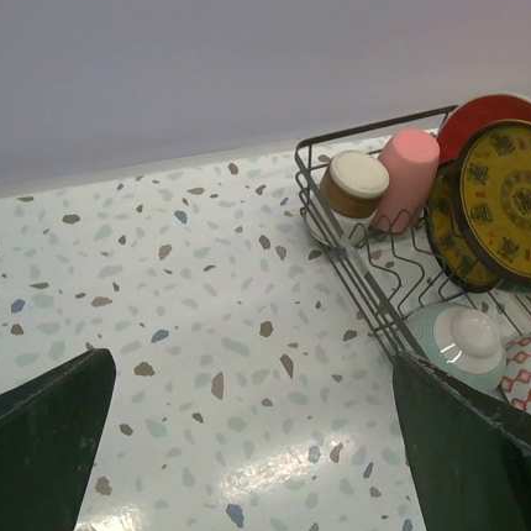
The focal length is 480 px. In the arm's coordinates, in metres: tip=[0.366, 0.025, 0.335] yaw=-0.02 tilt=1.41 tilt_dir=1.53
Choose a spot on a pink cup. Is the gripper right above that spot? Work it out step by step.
Pink cup: at (409, 156)
Spot straight below the gripper: (216, 506)
Error right in the picture ≈ 0.176 m
Error up in the picture ≈ 0.321 m
Picture right, in the arm's axes = (cos(yaw), sin(yaw)) = (cos(-0.02), sin(-0.02)) = (1.000, -0.020)
Picture up, in the arm's axes = (-sin(yaw), cos(yaw)) = (0.020, 1.000)
Move = error right * picture right + error up * picture up = 0.176 * (1.000, -0.020) + 0.321 * (0.020, 1.000) = (0.182, 0.317) m
New position = tip + move = (0.366, 0.025) + (0.182, 0.317) = (0.548, 0.342) m
Length of the move = sqrt(0.182^2 + 0.317^2) = 0.366 m
Lined up (within 0.02 m)? 0.366 >= 0.02, so no
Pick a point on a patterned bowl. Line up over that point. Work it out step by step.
Patterned bowl: at (458, 337)
Spot straight below the gripper: (216, 506)
Error right in the picture ≈ 0.215 m
Error up in the picture ≈ 0.138 m
Picture right, in the arm's axes = (cos(yaw), sin(yaw)) = (cos(-0.02), sin(-0.02)) = (1.000, -0.020)
Picture up, in the arm's axes = (-sin(yaw), cos(yaw)) = (0.020, 1.000)
Move = error right * picture right + error up * picture up = 0.215 * (1.000, -0.020) + 0.138 * (0.020, 1.000) = (0.218, 0.134) m
New position = tip + move = (0.366, 0.025) + (0.218, 0.134) = (0.584, 0.159) m
Length of the move = sqrt(0.218^2 + 0.134^2) = 0.256 m
Already lined up (within 0.02 m)? 0.256 >= 0.02, so no
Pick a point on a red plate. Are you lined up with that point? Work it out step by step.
Red plate: at (490, 109)
Spot straight below the gripper: (216, 506)
Error right in the picture ≈ 0.245 m
Error up in the picture ≈ 0.342 m
Picture right, in the arm's axes = (cos(yaw), sin(yaw)) = (cos(-0.02), sin(-0.02)) = (1.000, -0.020)
Picture up, in the arm's axes = (-sin(yaw), cos(yaw)) = (0.020, 1.000)
Move = error right * picture right + error up * picture up = 0.245 * (1.000, -0.020) + 0.342 * (0.020, 1.000) = (0.252, 0.337) m
New position = tip + move = (0.366, 0.025) + (0.252, 0.337) = (0.618, 0.362) m
Length of the move = sqrt(0.252^2 + 0.337^2) = 0.421 m
Lined up (within 0.02 m)? 0.421 >= 0.02, so no
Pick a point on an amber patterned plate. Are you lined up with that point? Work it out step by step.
Amber patterned plate: at (513, 164)
Spot straight below the gripper: (216, 506)
Error right in the picture ≈ 0.244 m
Error up in the picture ≈ 0.262 m
Picture right, in the arm's axes = (cos(yaw), sin(yaw)) = (cos(-0.02), sin(-0.02)) = (1.000, -0.020)
Picture up, in the arm's axes = (-sin(yaw), cos(yaw)) = (0.020, 1.000)
Move = error right * picture right + error up * picture up = 0.244 * (1.000, -0.020) + 0.262 * (0.020, 1.000) = (0.249, 0.257) m
New position = tip + move = (0.366, 0.025) + (0.249, 0.257) = (0.615, 0.282) m
Length of the move = sqrt(0.249^2 + 0.257^2) = 0.358 m
Lined up (within 0.02 m)? 0.358 >= 0.02, so no
